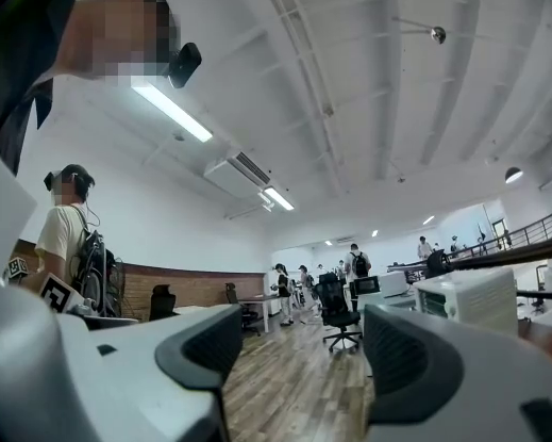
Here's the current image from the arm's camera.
**Question:** Kindly provide the distance between the surface at (164, 277) and the surface at (331, 222). Roughly is fine. Write numbers in words.
**Answer:** Four hundred sixteen centimetres

**Question:** What distance separates the surface at (165, 138) from the camera? Roughly is fine. Write numbers in words.
**Answer:** Two hundred seventeen centimetres

**Question:** Say which is more distant from the camera: the surface at (314, 182) or the surface at (322, 303).
**Answer:** The surface at (314, 182)

**Question:** From where this photo was taken, how far away is the surface at (257, 277)? Roughly is fine. Write numbers in words.
**Answer:** Four hundred fifty-nine centimetres

**Question:** how far away is the surface at (314, 182) from the surface at (165, 138)
Roughly is fine. Write numbers in words.
**Answer:** Three hundred twenty-three centimetres

**Question:** Need depth of the surface at (331, 222) from the camera. Roughly is fine. Write numbers in words.
**Answer:** Four hundred forty-five centimetres

